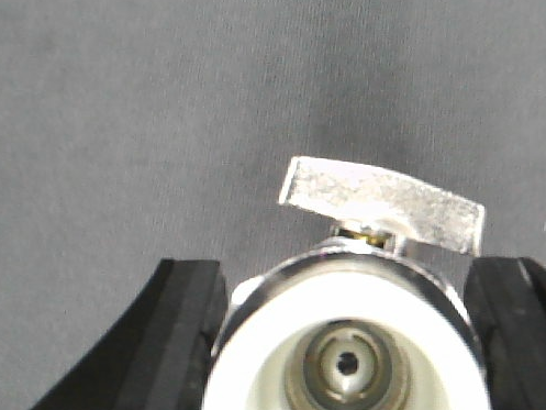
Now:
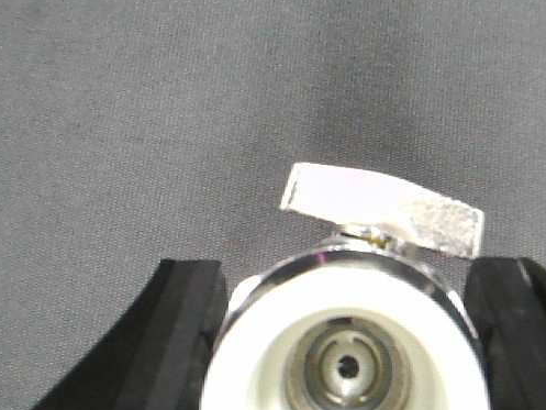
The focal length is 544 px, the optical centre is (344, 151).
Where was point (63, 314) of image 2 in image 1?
[68, 331]
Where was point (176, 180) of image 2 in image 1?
[178, 202]
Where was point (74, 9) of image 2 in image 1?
[84, 40]
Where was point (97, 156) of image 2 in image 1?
[103, 179]
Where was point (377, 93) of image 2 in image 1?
[370, 119]
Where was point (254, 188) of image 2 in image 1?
[253, 209]
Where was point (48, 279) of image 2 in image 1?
[55, 297]
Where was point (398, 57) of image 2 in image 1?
[390, 85]
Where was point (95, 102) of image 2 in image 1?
[102, 127]
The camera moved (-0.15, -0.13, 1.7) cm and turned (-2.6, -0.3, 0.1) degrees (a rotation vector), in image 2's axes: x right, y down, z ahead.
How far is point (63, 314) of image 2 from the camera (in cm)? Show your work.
Same point in image 1: (68, 331)
Lens distortion: small
Corrected for the turn = (68, 331) rotated by (2.6, 0.3, -0.1) degrees = (76, 304)
Parallax in x = 76 - 63 = 13 px
Pixels from centre = 76 - 344 = -268 px
Depth = (focal length × move right - pixels from centre × move ahead) / parallax = (544 × (-0.15) - (-268) × 1.7) / 13 = (-81.6 - (-455.6)) / 13 = 374 / 13 = 28.8 cm
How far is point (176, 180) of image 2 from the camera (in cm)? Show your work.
Same point in image 1: (178, 202)
Lens distortion: small
Corrected for the turn = (178, 202) rotated by (2.6, 0.3, -0.1) degrees = (182, 177)
Parallax in x = 182 - 176 = 6 px, too small to triangulate
Depth ≈ 31.1 cm
